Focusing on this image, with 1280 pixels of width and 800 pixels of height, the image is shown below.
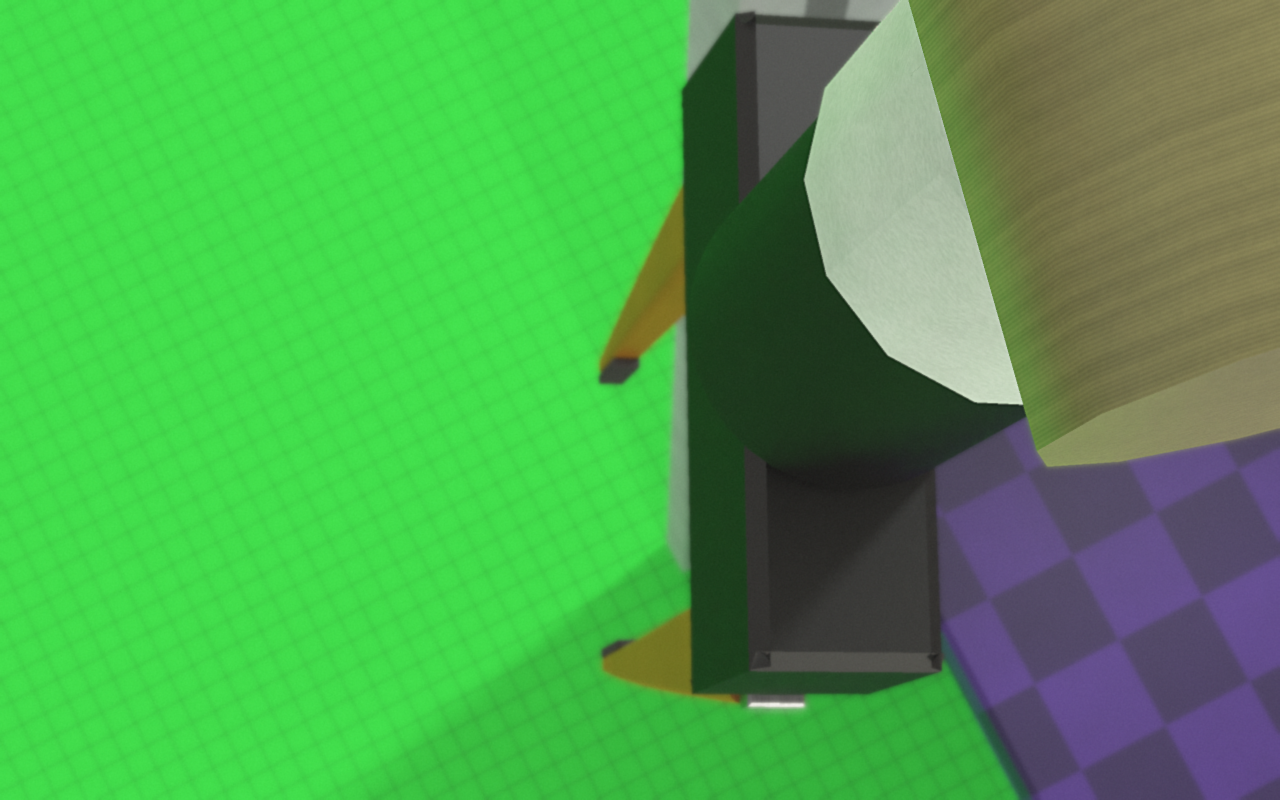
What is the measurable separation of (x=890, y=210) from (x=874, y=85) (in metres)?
0.013

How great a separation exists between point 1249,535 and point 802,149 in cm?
45.7

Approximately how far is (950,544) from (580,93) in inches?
33.90

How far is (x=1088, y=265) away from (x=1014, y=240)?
11 mm

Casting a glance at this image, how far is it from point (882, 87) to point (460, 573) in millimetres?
1258

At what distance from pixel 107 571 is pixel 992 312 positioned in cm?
129.7

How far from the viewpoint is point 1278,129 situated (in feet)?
0.678

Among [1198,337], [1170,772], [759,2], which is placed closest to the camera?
[1198,337]

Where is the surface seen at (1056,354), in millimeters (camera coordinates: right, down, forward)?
(35, -4, 224)

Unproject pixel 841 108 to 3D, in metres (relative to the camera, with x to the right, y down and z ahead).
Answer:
(0.022, -0.032, 0.292)

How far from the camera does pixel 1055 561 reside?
0.744 meters

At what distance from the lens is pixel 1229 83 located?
0.209m

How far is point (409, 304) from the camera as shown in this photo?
1546 mm

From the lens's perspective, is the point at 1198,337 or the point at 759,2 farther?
the point at 759,2

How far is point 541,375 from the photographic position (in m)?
1.539

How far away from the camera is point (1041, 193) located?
0.725ft

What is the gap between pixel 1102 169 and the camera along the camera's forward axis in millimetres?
216

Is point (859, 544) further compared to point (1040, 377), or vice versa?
point (859, 544)

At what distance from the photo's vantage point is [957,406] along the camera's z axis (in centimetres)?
31.3

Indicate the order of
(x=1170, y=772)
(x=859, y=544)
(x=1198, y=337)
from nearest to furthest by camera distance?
(x=1198, y=337), (x=859, y=544), (x=1170, y=772)

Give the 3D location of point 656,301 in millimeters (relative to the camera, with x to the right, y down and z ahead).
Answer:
(3, -18, 482)

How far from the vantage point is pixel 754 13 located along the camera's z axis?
1.259 feet

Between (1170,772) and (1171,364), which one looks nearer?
(1171,364)
